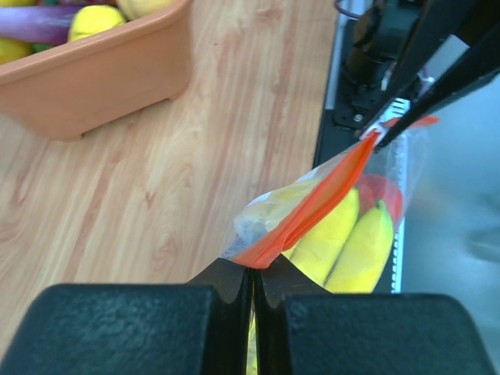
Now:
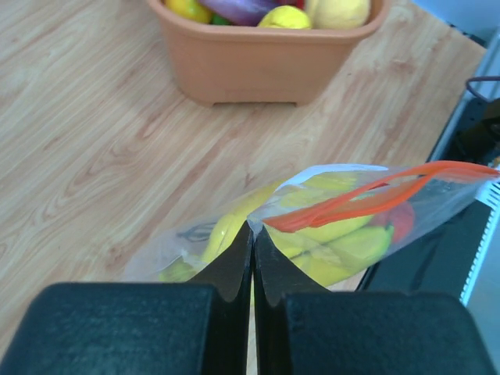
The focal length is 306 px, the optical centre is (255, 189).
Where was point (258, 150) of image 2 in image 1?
[148, 163]
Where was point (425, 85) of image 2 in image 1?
[297, 25]
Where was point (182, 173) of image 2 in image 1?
[77, 221]
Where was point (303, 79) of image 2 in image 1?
[153, 75]
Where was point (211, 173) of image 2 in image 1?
[108, 208]
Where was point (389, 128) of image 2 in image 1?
[275, 84]
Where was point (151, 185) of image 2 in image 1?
[48, 248]
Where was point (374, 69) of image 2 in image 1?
[240, 28]
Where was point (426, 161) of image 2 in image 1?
[323, 104]
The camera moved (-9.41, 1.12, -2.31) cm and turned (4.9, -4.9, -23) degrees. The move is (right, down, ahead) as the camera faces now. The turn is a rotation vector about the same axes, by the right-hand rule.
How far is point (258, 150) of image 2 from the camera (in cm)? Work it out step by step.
In image 1: (148, 163)
Lens distortion: small
With the camera's turn undone = (148, 163) rotated by (-4.9, 4.9, 23) degrees = (190, 156)
Disparity in x = 190 - 258 = -68 px
Pixels from centre = 190 - 255 = -65 px
Depth = (focal length * move right - pixels from centre * move ahead) / disparity = (306 * (-9.41) - (-65) * (-2.31)) / (-68) = (-2879.46 - 150.15) / (-68) = -3029.61 / (-68) = 44.6 cm
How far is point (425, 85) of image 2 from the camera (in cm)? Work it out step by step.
In image 1: (297, 25)
Lens distortion: small
With the camera's turn undone = (297, 25) rotated by (-4.9, 4.9, 23) degrees = (376, 87)
Disparity in x = 376 - 425 = -49 px
Pixels from centre = 376 - 255 = 121 px
Depth = (focal length * move right - pixels from centre * move ahead) / disparity = (306 * (-9.41) - 121 * (-2.31)) / (-49) = (-2879.46 - (-279.51)) / (-49) = -2599.95 / (-49) = 53.1 cm
